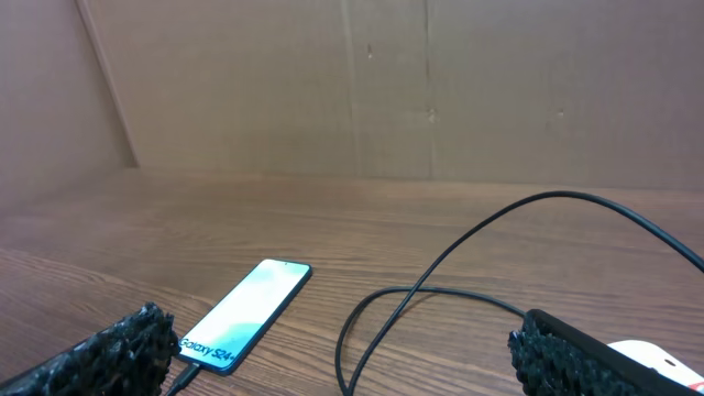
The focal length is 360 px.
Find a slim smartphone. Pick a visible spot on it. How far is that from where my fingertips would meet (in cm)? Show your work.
Where the fingertips would meet: at (348, 327), depth ≈ 9.5 cm
Slim smartphone: at (218, 342), depth ≈ 34.2 cm
Forward = object depth - fingertip depth = 34.2 - 9.5 = 24.7 cm
Right of the fingertips ≈ -12.6 cm
Down from the fingertips ≈ 10.6 cm
Total distance = sqrt(forward^2 + right^2 + down^2) = sqrt(24.7^2 + (-12.6)^2 + 10.6^2) = 29.7 cm
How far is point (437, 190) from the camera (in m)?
0.603
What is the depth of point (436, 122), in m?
0.604
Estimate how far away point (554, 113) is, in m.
0.525
